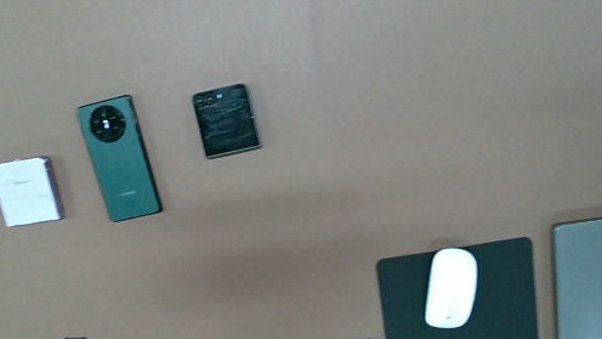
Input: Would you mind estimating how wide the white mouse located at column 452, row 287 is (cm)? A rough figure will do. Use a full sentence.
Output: The white mouse located at column 452, row 287 is approximately 6 centimeters in width.
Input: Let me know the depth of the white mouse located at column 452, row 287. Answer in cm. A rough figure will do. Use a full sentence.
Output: The white mouse located at column 452, row 287 appears at a camera distance of 61 centimeters.
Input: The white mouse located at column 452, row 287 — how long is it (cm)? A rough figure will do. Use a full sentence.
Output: Measured along its longest side, the white mouse located at column 452, row 287 is about 11 centimeters.
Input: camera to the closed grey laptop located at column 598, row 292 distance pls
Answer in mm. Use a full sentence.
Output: Looking through the camera, the closed grey laptop located at column 598, row 292 is about 621 millimeters away.
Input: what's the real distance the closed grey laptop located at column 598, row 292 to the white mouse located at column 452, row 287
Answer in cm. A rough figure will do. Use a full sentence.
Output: As the crow flies, the closed grey laptop located at column 598, row 292 to the white mouse located at column 452, row 287 is 20 centimeters.
